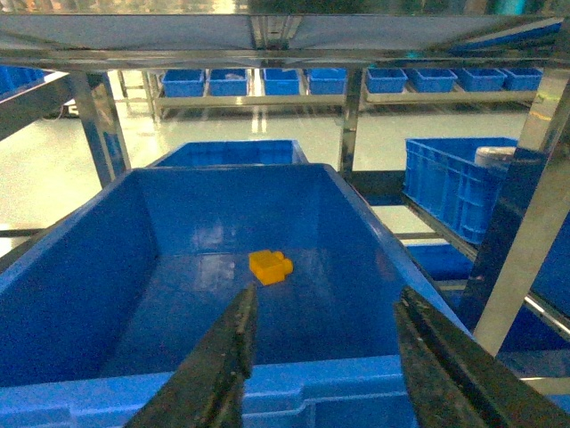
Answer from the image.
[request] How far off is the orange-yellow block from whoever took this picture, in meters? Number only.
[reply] 0.587
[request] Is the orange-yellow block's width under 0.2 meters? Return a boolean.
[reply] True
